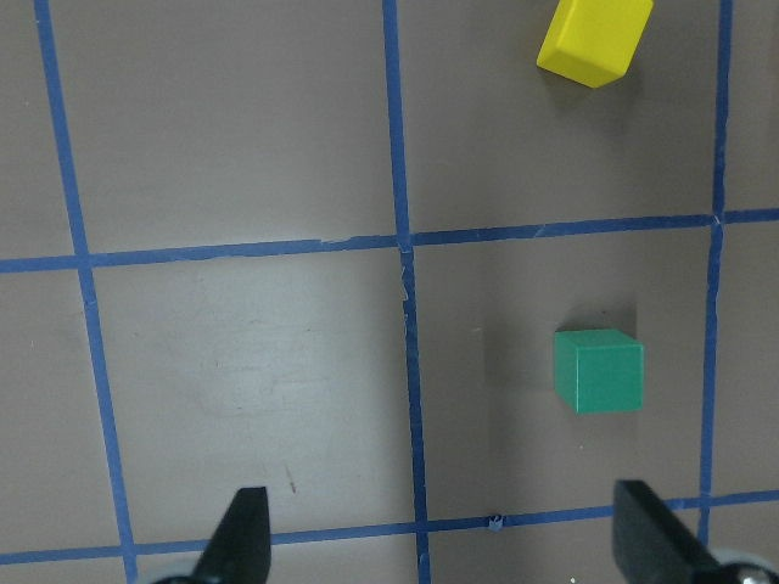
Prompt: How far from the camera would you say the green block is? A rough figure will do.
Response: About 0.40 m.

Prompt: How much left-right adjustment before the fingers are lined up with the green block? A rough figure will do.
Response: Right by 0.13 m.

